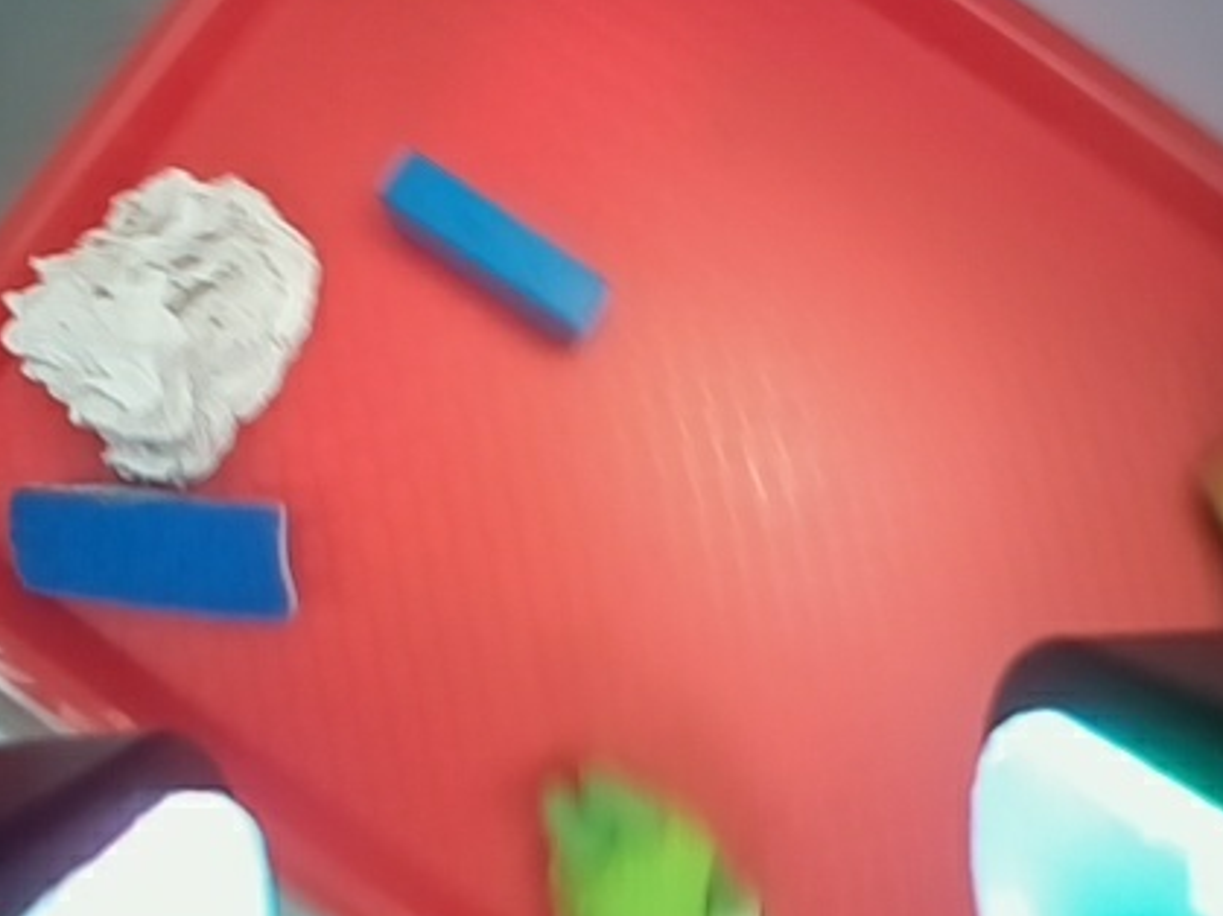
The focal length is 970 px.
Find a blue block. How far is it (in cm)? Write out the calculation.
Pixel: (433, 205)
Endpoints: (393, 179), (597, 320)
Span in pixels = sqrt((597 - 393)^2 + (320 - 179)^2) = 248 px
True span ≈ 6.0 cm
Distance from the camera = focal length * true span / span in pixels = 970 * 6.0 / 248 = 23.5 cm
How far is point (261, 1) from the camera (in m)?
0.261
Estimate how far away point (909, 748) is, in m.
0.253
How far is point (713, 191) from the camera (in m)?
0.266
